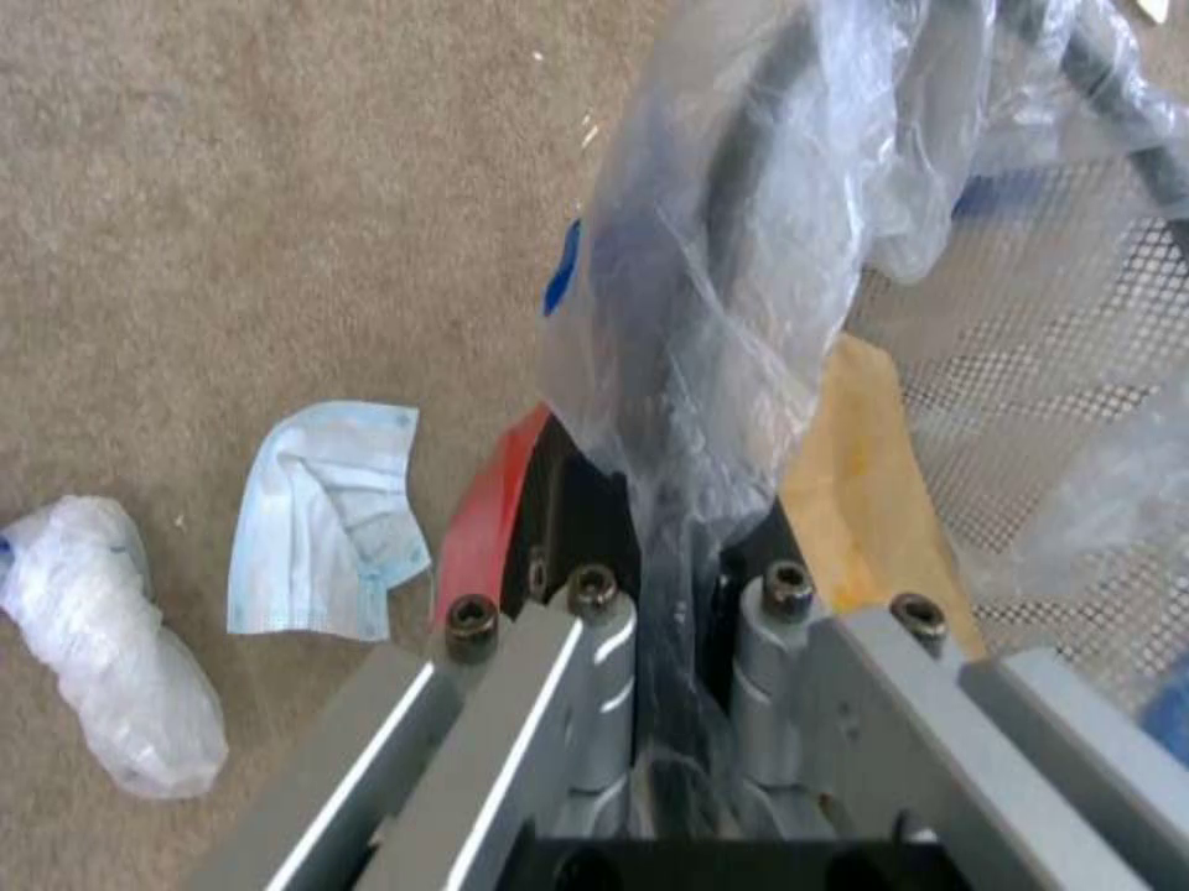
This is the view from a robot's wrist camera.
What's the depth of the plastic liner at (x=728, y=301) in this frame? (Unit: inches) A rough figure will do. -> 4
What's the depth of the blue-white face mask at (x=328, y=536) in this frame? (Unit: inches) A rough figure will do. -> 14
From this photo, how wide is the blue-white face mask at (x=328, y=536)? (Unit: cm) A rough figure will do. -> 10
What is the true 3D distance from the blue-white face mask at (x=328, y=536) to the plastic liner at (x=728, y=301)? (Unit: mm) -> 319
